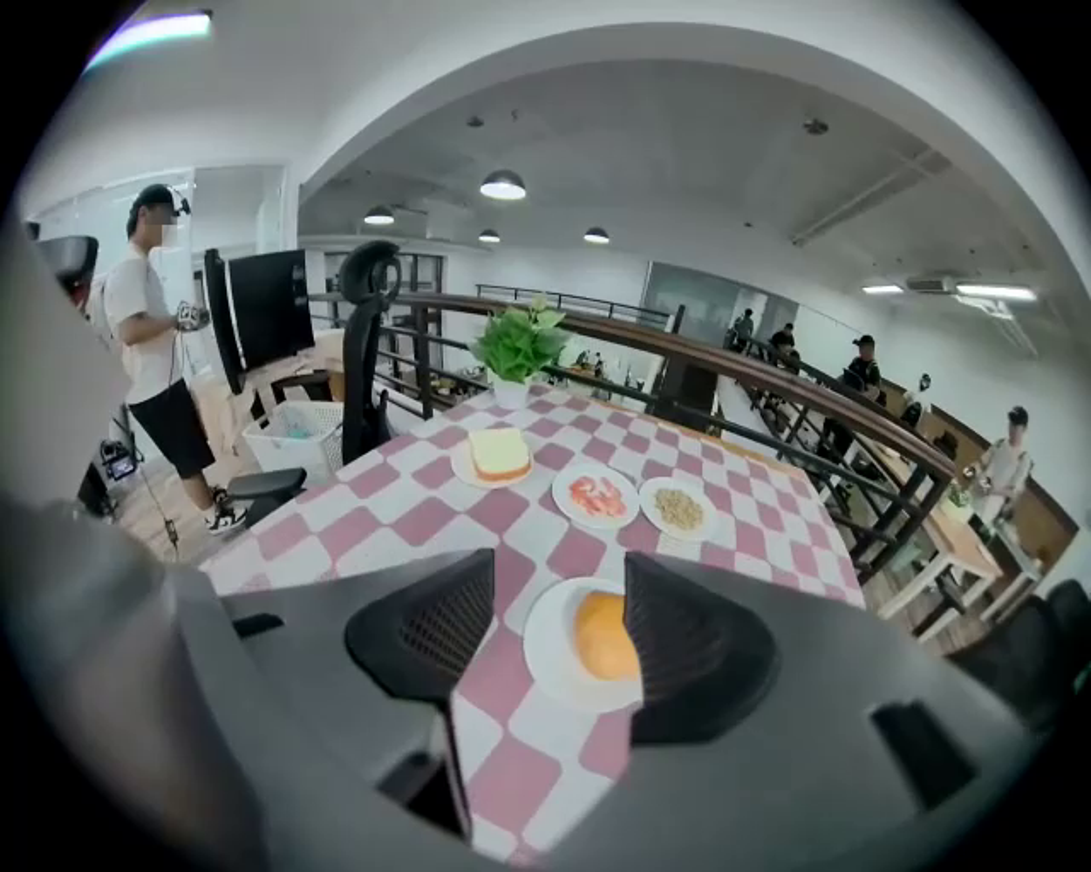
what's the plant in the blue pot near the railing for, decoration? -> the pot is actually white, and the plant looks like it's just decoration.
Need the farther of the bread slice @ (x=498, y=455) and the bun @ (x=600, y=636) from the camera. -> bread slice
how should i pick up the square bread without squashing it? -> grip it lightly by opposite sides and lift it slowly, since it looks soft.
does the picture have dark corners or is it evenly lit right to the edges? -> the corners go black from the round fisheye view, while the middle is lit well enough to see clearly.
width of the bread slice @ (x=498, y=455) in inches? -> 4.3
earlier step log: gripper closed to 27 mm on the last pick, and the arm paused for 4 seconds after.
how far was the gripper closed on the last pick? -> 27 mm
Quick check: how far is the bread slice @ (x=498, y=455) from the bun @ (x=600, y=636) in inches? -> 12.8
